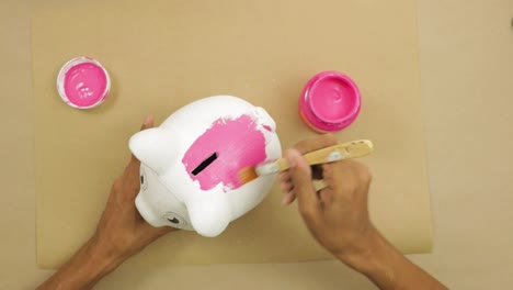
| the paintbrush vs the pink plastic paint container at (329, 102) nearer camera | paintbrush |
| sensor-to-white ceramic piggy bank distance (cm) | 68 |
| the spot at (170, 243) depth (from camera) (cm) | 87 |
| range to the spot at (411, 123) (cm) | 86 |
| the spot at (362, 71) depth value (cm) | 87 |
